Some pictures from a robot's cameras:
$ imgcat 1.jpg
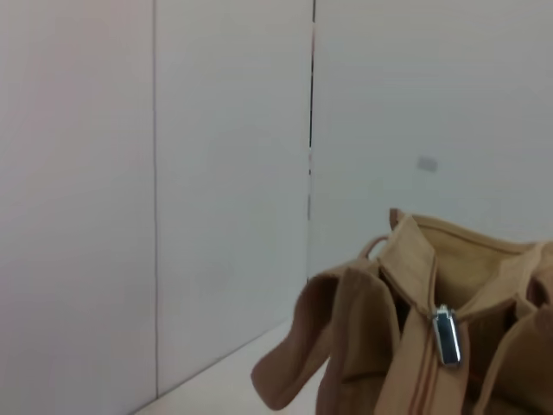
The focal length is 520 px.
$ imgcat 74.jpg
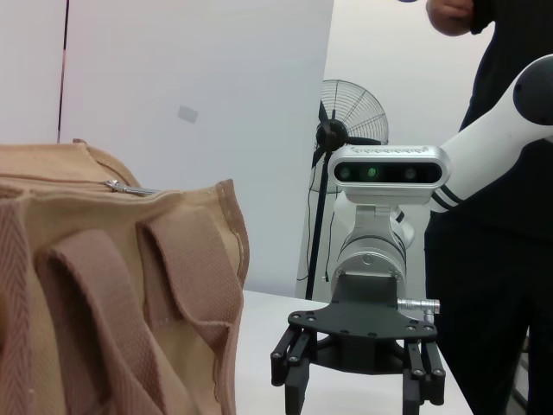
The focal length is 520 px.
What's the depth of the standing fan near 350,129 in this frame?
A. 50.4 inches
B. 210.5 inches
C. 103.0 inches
C.

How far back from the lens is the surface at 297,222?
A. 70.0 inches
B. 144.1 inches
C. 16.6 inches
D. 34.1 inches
D.

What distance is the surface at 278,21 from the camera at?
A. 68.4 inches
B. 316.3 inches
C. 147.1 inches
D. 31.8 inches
D.

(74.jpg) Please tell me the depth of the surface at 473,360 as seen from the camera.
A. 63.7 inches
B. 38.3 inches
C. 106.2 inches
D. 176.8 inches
B.

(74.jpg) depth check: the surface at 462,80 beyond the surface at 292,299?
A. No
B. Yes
B.

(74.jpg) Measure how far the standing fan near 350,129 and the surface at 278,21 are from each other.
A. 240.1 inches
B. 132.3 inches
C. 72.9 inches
C.

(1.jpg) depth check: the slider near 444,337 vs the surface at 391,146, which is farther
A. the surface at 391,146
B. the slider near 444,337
A.

